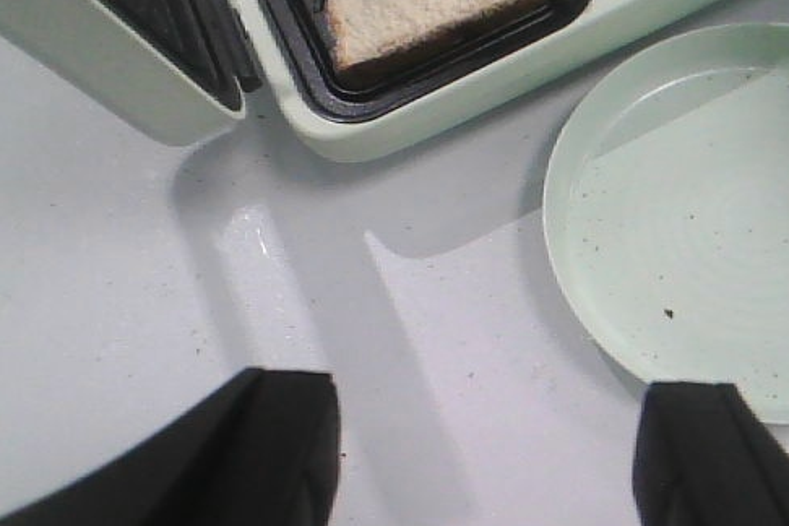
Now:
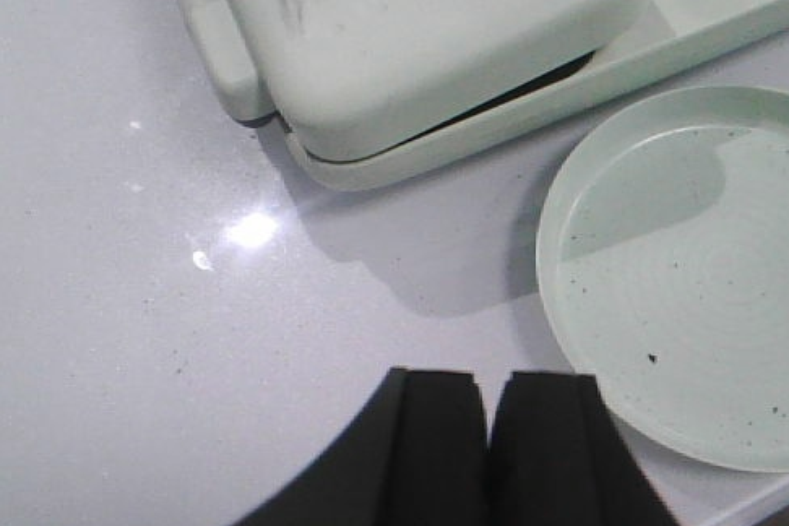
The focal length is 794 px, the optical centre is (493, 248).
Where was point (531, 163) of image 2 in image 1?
[539, 123]
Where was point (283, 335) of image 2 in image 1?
[297, 310]
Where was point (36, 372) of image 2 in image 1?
[64, 358]
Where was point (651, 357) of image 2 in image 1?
[668, 313]
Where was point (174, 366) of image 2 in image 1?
[193, 346]
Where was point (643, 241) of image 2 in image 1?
[657, 194]
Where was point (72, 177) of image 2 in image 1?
[92, 169]
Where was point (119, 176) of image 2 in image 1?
[136, 165]
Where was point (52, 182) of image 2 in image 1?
[74, 175]
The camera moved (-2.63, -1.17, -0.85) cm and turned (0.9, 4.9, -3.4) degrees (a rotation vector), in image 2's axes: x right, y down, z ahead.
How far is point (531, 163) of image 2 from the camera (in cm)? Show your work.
Match in image 1: (539, 123)
Lens distortion: small
With the camera's turn undone = (539, 123) rotated by (-0.9, -4.9, 3.4) degrees = (478, 137)
Shift in x = 478 − 531 = -53 px
Pixels from centre = 478 − 493 = -15 px
Depth = (focal length × move right − pixels from centre × move ahead) / shift = (794 × (-2.63) − (-15) × (-0.85)) / (-53) = (-2088.22 − 12.75) / (-53) = -2100.97 / (-53) = 39.6 cm
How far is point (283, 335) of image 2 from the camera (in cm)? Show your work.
Match in image 1: (297, 310)
Lens distortion: small
With the camera's turn undone = (297, 310) rotated by (-0.9, -4.9, 3.4) degrees = (219, 310)
Shift in x = 219 − 283 = -64 px
Pixels from centre = 219 − 493 = -274 px
Depth = (focal length × move right − pixels from centre × move ahead) / shift = (794 × (-2.63) − (-274) × (-0.85)) / (-64) = (-2088.22 − 232.9) / (-64) = -2321.12 / (-64) = 36.3 cm
